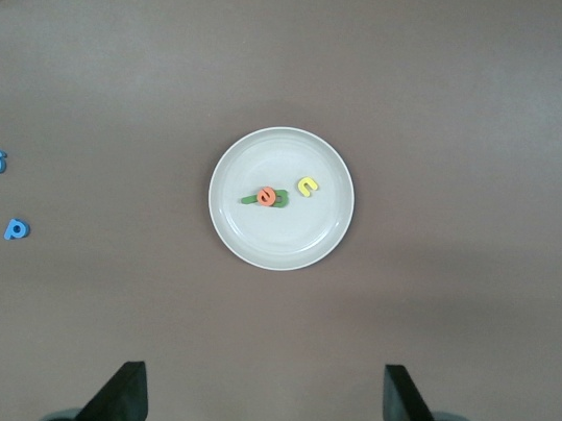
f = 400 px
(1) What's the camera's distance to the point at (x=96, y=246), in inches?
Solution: Roughly 23.8 inches from the viewpoint.
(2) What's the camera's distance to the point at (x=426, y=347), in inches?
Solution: Roughly 23.4 inches from the viewpoint.
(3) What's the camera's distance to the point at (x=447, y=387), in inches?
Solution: Roughly 23.7 inches from the viewpoint.
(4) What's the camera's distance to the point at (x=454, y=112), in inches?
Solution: Roughly 21.5 inches from the viewpoint.
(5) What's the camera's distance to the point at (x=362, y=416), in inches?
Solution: Roughly 24.5 inches from the viewpoint.
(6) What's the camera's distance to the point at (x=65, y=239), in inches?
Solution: Roughly 23.9 inches from the viewpoint.
